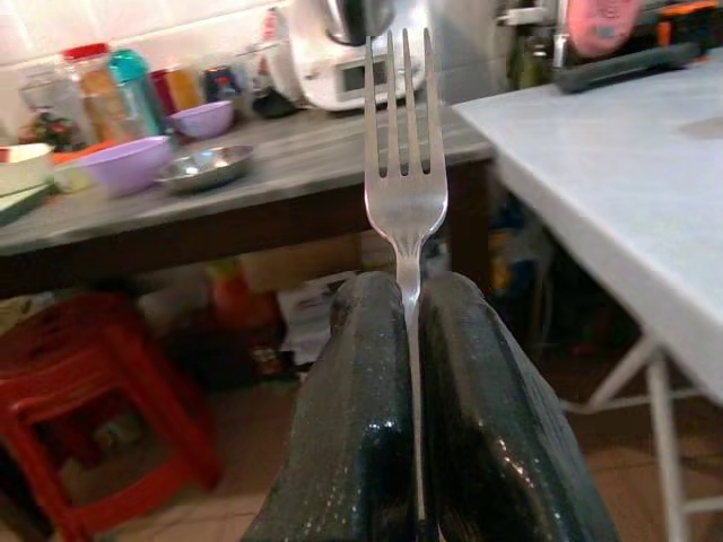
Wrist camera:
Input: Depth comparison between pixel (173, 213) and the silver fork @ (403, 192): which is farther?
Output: Pixel (173, 213) is more distant.
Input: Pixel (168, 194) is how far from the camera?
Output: 66.7 cm, roughly.
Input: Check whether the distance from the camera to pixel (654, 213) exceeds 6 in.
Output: yes
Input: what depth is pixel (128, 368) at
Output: About 91.3 cm from the camera.
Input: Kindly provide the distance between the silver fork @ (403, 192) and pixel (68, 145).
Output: Looks like 124.2 cm.
